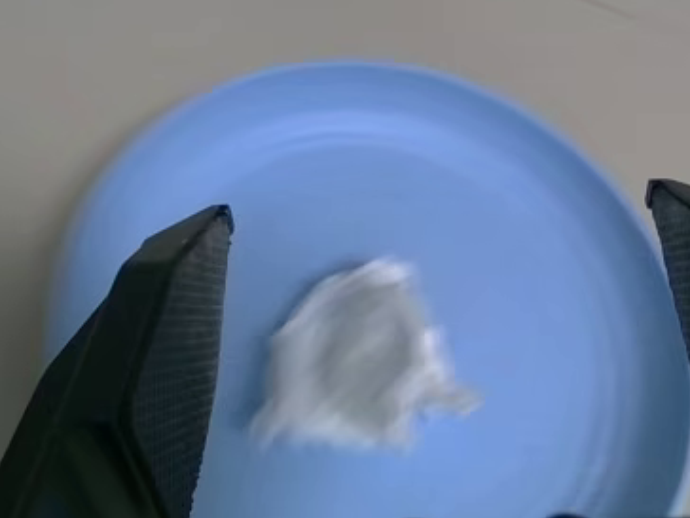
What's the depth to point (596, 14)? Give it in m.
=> 0.368 m
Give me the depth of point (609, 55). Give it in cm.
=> 35.1 cm
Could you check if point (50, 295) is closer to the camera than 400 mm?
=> Yes
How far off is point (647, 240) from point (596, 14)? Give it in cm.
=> 16.9 cm
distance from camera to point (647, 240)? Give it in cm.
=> 25.2 cm
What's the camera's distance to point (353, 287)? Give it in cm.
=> 25.2 cm
